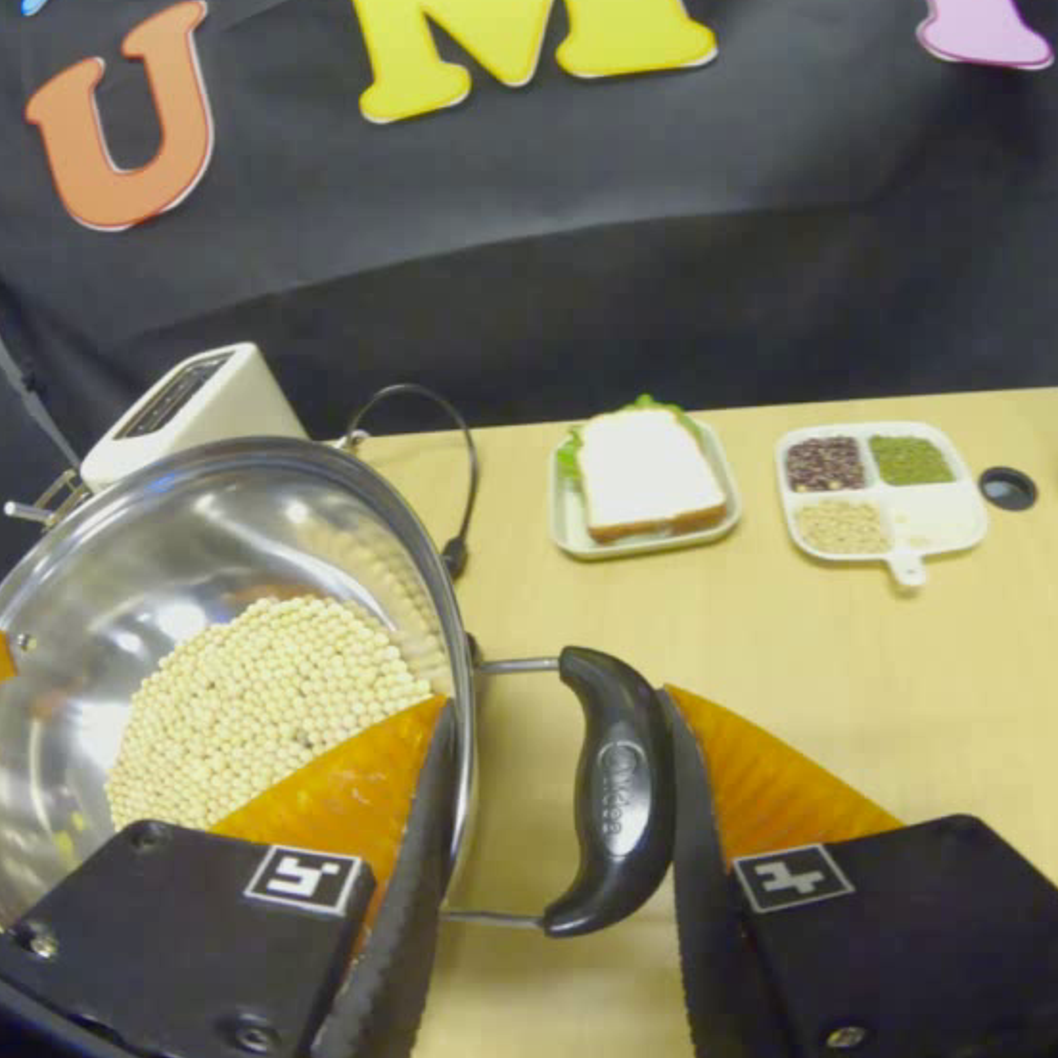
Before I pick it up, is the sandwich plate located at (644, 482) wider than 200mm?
No.

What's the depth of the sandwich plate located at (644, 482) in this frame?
The camera is 0.482m from the sandwich plate located at (644, 482).

